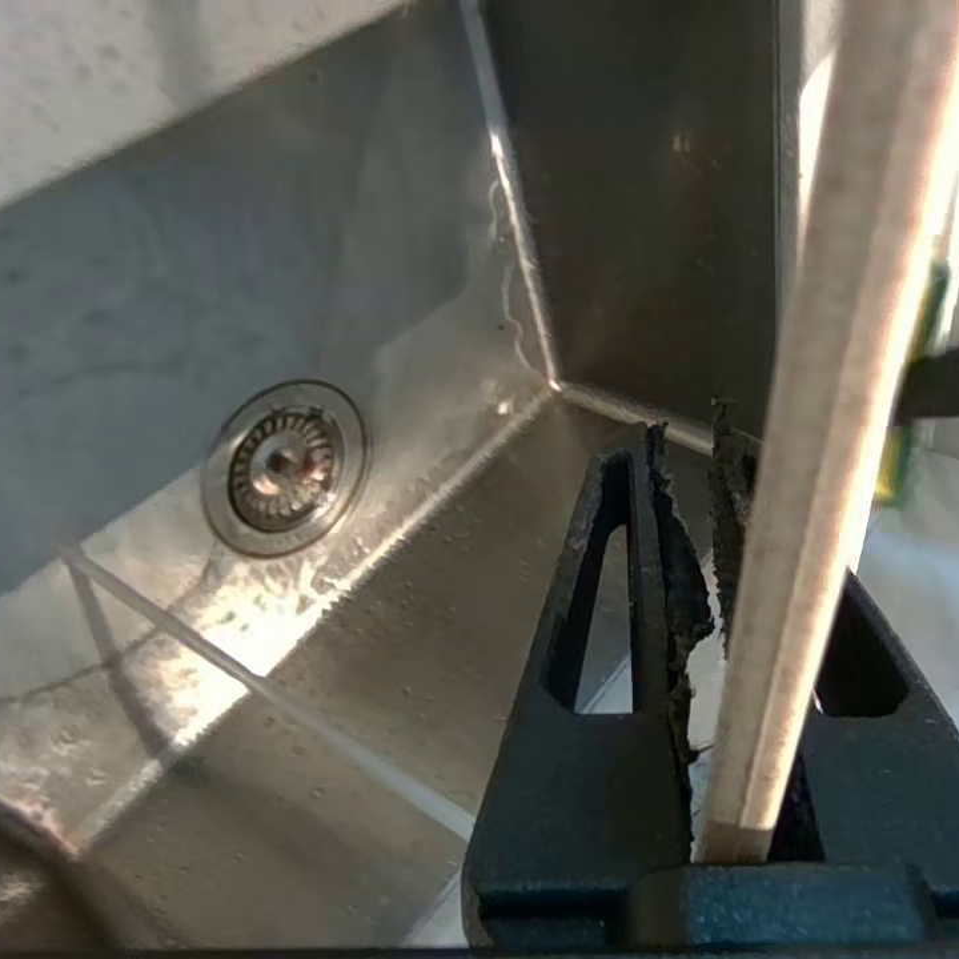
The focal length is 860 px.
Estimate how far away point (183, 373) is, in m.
0.454
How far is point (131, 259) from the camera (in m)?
0.411
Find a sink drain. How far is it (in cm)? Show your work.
Location: (288, 461)
Opposite edges: (244, 551), (327, 385)
Span in pixels = sqrt((327 - 244)**2 + (551 - 385)**2) = 186 px
Real span ~ 11.4 cm
Depth = focal length * real span / span in pixels = 860 * 11.4 / 186 = 52.7 cm
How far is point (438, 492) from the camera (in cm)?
64.5
